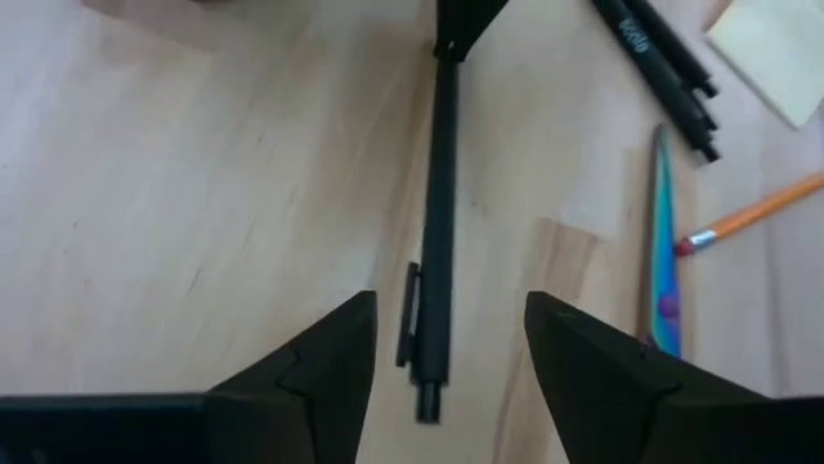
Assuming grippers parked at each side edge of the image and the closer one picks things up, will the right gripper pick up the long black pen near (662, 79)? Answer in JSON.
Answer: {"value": "yes"}
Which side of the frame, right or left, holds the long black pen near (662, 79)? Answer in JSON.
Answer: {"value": "right"}
